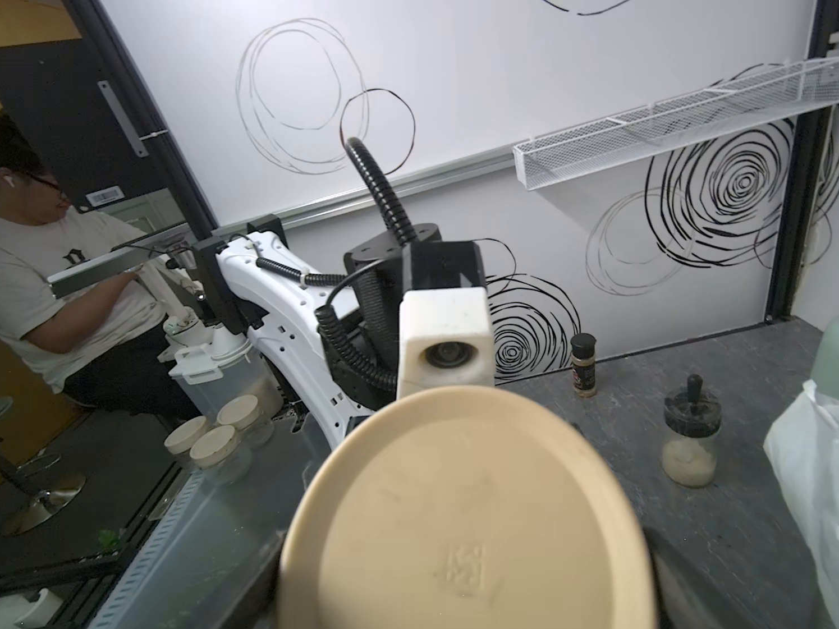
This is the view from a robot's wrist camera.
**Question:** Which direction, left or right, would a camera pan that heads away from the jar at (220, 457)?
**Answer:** right

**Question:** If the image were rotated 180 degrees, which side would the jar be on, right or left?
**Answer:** right

